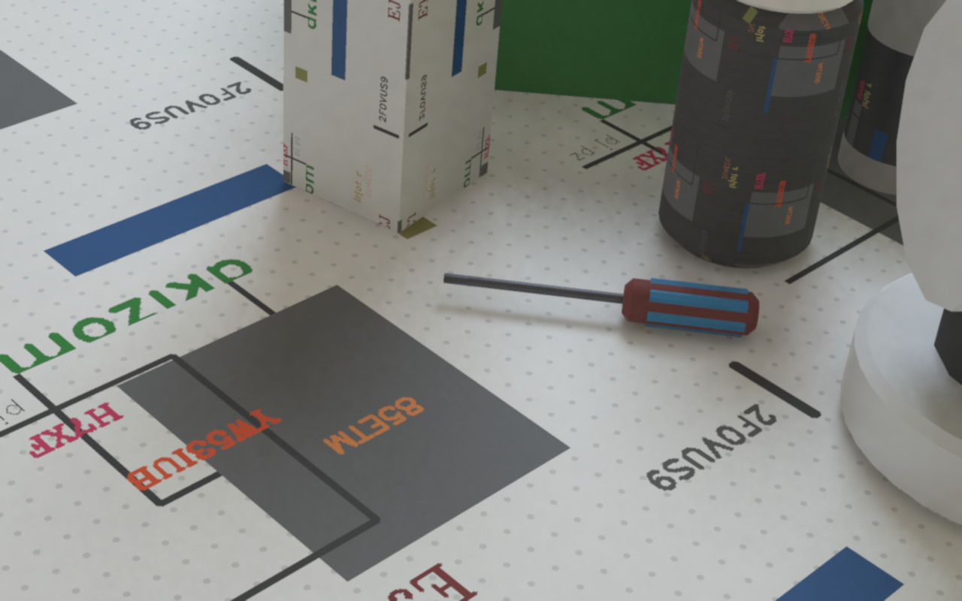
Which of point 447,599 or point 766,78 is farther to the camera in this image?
point 766,78

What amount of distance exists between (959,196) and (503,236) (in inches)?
8.97

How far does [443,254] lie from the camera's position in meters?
0.71

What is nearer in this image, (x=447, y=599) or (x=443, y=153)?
(x=447, y=599)

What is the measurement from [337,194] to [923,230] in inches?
10.38

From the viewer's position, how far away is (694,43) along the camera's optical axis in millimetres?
676

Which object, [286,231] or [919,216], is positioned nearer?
[919,216]

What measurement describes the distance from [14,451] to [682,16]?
392 millimetres

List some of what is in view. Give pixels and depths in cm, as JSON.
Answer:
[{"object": "screwdriver", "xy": [654, 302], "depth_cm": 66.6}]

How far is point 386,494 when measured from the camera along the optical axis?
22.98 inches

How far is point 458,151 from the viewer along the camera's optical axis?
73.6 cm

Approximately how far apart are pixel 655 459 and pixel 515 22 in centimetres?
28.5

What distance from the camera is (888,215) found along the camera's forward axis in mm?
762

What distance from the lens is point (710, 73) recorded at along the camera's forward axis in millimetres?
671

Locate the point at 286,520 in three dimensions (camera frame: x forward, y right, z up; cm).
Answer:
(57.0, -6.6, -7.5)

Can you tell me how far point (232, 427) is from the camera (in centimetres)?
60.8

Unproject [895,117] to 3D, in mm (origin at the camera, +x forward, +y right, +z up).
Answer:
(757, 188, 83)

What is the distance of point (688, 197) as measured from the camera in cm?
70.5
